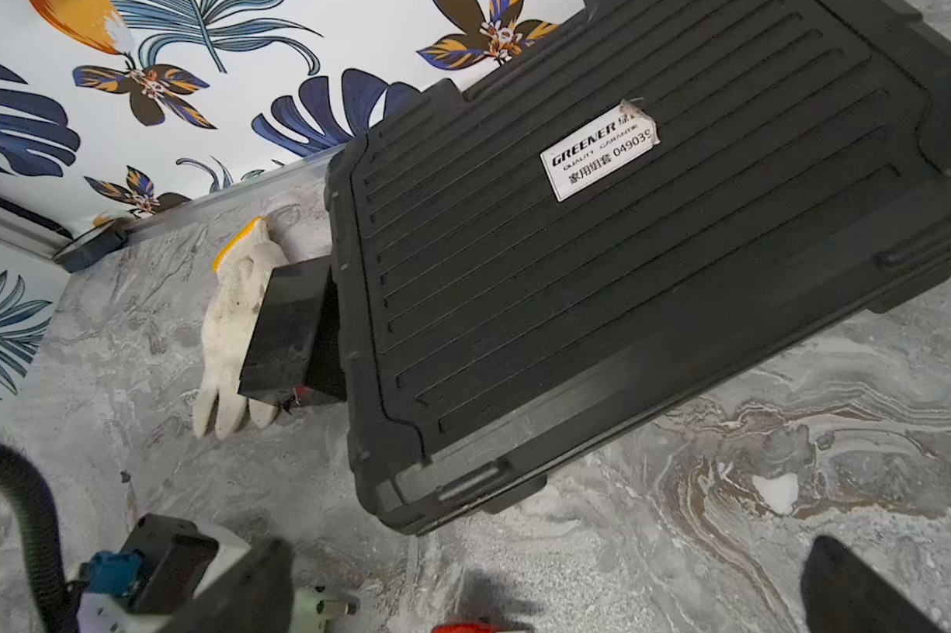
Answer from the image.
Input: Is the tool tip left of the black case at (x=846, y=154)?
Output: Yes
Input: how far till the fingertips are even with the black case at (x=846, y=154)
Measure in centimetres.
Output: 17.6
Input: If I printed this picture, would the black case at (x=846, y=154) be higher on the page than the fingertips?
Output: Yes
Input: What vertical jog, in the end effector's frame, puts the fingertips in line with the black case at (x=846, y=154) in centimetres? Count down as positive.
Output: -2.6
